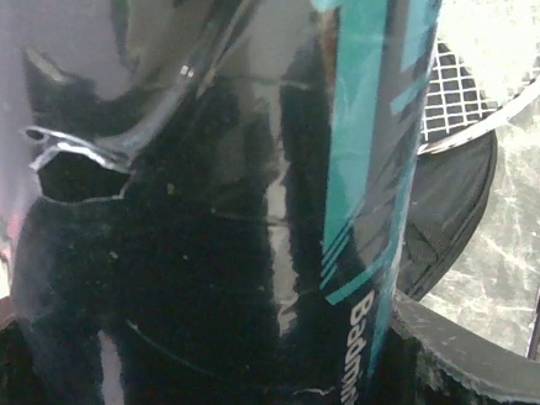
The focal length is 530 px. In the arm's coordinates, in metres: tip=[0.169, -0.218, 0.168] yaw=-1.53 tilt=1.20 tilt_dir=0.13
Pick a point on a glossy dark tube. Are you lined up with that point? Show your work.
Glossy dark tube: at (183, 43)
Spot straight below the gripper: (223, 263)
Offset right in the picture ≈ 0.023 m, after correcting for the viewing angle (in raw pixels, the point is left of the landing spot)
Offset up in the picture ≈ 0.003 m
Picture right, in the arm's axes = (cos(yaw), sin(yaw)) = (cos(-1.53), sin(-1.53)) = (0.041, -0.999)
Picture up, in the arm's axes = (-sin(yaw), cos(yaw)) = (0.999, 0.041)
Move = offset right · picture right + offset up · picture up = 0.023 · (0.041, -0.999) + 0.003 · (0.999, 0.041) = (0.004, -0.023) m
Target = tip + move = (0.169, -0.218) + (0.004, -0.023) = (0.173, -0.241) m
Length of the move = √(0.004² + (-0.023)²) = 0.023 m
Lined up (within 0.02 m)? 0.023 ≥ 0.02, so no
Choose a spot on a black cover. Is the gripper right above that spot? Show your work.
Black cover: at (455, 172)
Spot straight below the gripper: (223, 263)
Offset right in the picture ≈ 0.087 m
Offset up in the picture ≈ 0.070 m
Picture right, in the arm's axes = (cos(yaw), sin(yaw)) = (cos(-1.53), sin(-1.53)) = (0.041, -0.999)
Picture up, in the arm's axes = (-sin(yaw), cos(yaw)) = (0.999, 0.041)
Move = offset right · picture right + offset up · picture up = 0.087 · (0.041, -0.999) + 0.070 · (0.999, 0.041) = (0.073, -0.084) m
Target = tip + move = (0.169, -0.218) + (0.073, -0.084) = (0.242, -0.302) m
Length of the move = √(0.073² + (-0.084)²) = 0.111 m
Lined up (within 0.02 m)? 0.111 ≥ 0.02, so no
